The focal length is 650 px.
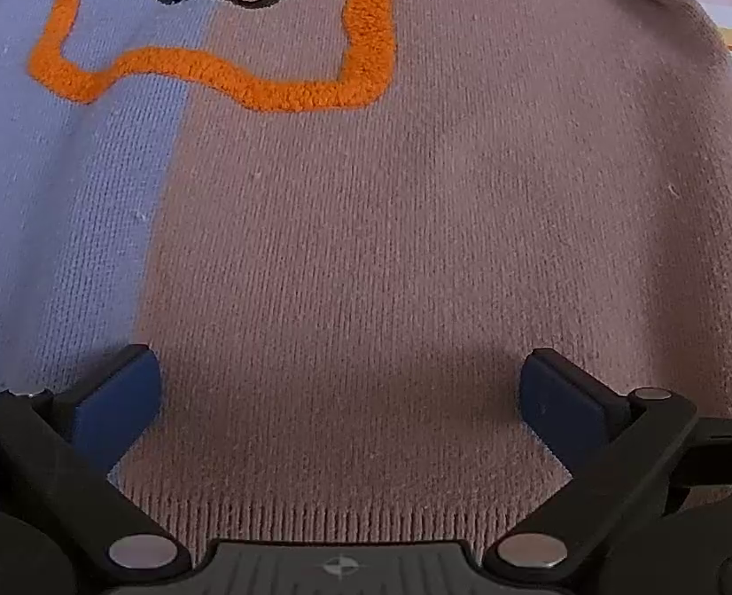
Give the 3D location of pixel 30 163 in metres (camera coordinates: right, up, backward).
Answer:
(-0.102, 0.039, -0.182)

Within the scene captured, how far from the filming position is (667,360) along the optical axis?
0.536 ft

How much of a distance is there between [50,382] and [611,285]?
0.483 ft

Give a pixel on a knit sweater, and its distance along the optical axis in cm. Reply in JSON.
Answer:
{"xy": [358, 188], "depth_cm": 18.4}

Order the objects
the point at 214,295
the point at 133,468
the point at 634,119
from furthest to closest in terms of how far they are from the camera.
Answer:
1. the point at 634,119
2. the point at 214,295
3. the point at 133,468

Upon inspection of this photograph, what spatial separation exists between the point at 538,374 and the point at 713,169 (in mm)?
106

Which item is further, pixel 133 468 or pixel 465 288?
pixel 465 288

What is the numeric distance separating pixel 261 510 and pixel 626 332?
10.2 cm

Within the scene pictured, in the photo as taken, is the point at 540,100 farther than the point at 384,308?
Yes

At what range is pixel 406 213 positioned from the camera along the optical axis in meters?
0.18

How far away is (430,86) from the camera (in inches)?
7.97

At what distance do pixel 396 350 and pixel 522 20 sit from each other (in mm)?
133

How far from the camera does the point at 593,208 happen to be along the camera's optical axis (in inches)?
7.27

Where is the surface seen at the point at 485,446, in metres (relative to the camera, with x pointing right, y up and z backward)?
(0.028, -0.035, -0.153)

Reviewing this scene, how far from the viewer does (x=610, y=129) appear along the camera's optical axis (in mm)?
199

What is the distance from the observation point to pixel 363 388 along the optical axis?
0.16m

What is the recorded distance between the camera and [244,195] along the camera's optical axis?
0.587 feet

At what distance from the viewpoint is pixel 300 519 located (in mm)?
143
